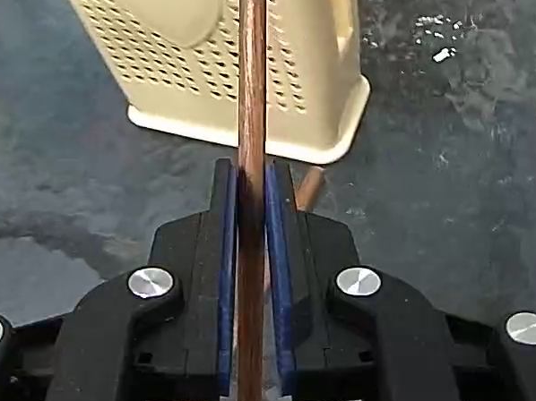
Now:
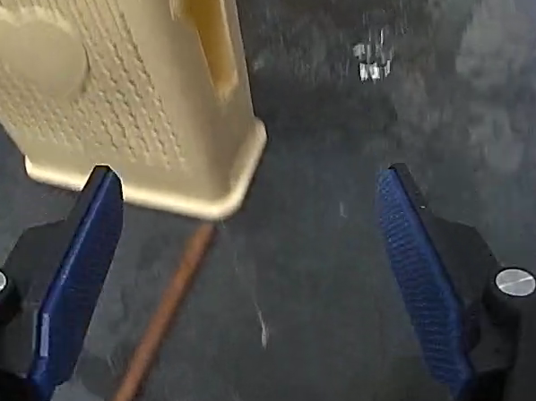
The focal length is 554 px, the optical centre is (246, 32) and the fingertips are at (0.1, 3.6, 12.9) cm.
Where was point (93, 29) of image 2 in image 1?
out of view
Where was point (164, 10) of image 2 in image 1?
out of view
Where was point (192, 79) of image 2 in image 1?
[319, 30]
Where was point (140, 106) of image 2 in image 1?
[265, 57]
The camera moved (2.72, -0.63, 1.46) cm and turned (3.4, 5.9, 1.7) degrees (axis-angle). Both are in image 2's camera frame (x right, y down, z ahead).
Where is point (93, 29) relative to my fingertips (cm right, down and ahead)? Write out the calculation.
Match in image 1: out of view, so can't triangulate
Depth by eye ~ 19.5 cm
Right of the camera = (x - centre x) * depth / focal length = (93 - 246) * 19.5 / 554 = -5.4 cm
Down from the camera = (y - centre y) * depth / focal length = (29 - 32) * 19.5 / 554 = -0.1 cm
Offset = (right, down, depth) - fingertips = (-5.4, -0.1, 19.5) - (0.1, 3.6, 12.9) = (-5.5, -3.7, 6.6) cm
Between the fingers? no
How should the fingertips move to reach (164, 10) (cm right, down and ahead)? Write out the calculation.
Match in image 1: out of view, so can't triangulate
Depth by eye ~ 18.5 cm
Right of the camera = (x - centre x) * depth / focal length = (164 - 246) * 18.5 / 554 = -2.7 cm
Down from the camera = (y - centre y) * depth / focal length = (10 - 32) * 18.5 / 554 = -0.7 cm
Offset = (right, down, depth) - fingertips = (-2.7, -0.7, 18.5) - (0.1, 3.6, 12.9) = (-2.8, -4.3, 5.6) cm
Between the fingers? no
